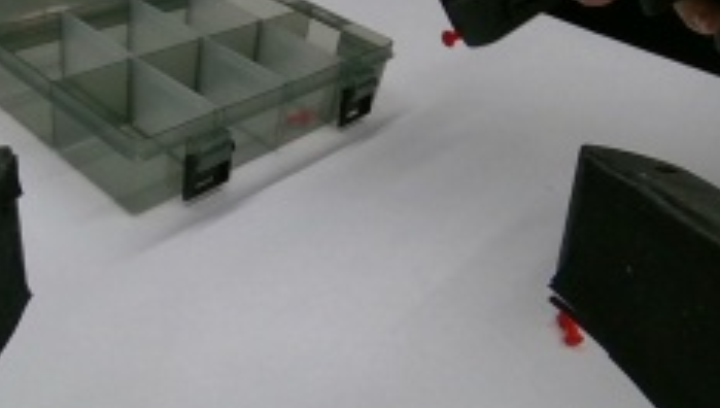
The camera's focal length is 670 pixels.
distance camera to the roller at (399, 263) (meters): roller not visible
small red pin position in the image: (449, 38)
the surface at (72, 347)–the surface at (180, 400) distance (meters): 0.044
viewer distance to the surface at (236, 63) (meters): 0.348
